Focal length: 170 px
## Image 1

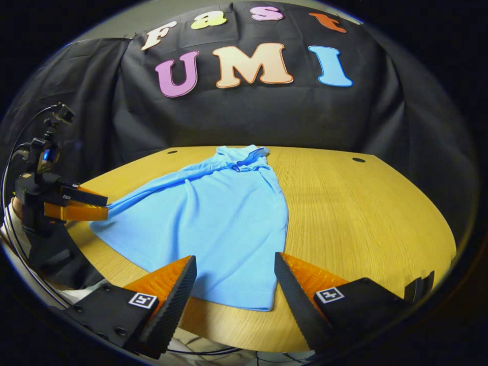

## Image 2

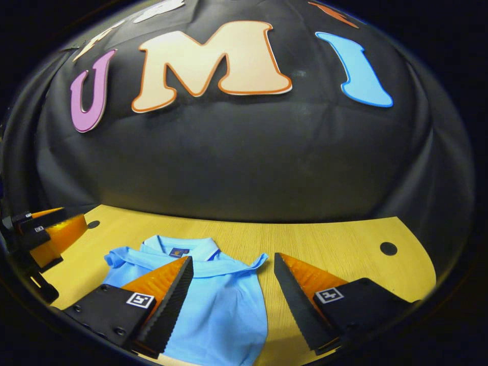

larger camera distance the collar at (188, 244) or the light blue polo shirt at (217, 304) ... The collar
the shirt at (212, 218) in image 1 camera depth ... 254 millimetres
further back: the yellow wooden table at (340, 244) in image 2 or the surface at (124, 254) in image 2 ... The yellow wooden table at (340, 244) in image 2
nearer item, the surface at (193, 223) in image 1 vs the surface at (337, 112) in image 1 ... The surface at (193, 223) in image 1
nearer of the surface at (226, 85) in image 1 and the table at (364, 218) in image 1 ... The table at (364, 218) in image 1
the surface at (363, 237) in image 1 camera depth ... 176 millimetres
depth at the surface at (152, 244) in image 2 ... 304 millimetres
